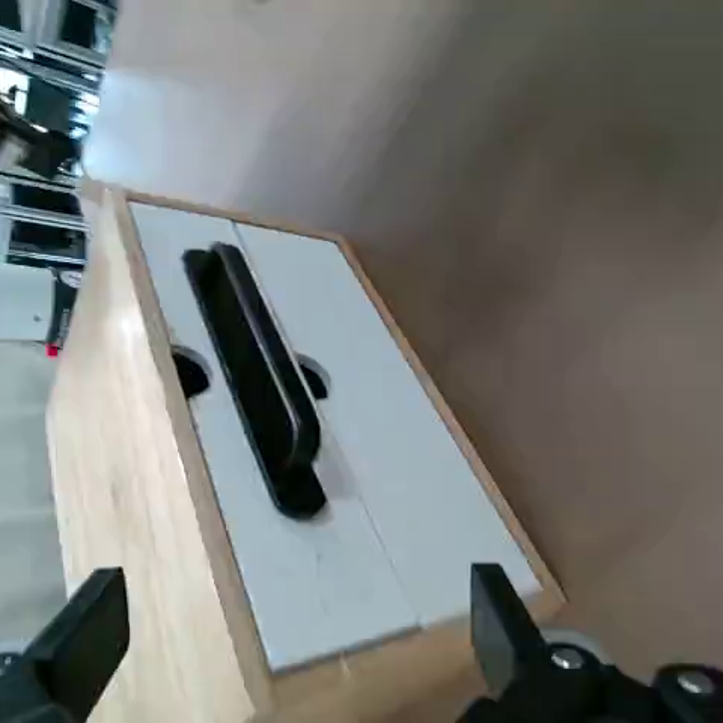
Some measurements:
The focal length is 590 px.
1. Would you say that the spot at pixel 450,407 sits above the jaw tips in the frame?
Yes.
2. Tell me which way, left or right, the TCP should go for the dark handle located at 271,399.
The dark handle located at 271,399? left.
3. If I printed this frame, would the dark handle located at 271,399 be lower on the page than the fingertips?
No.
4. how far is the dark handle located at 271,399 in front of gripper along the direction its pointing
Still 153 millimetres.
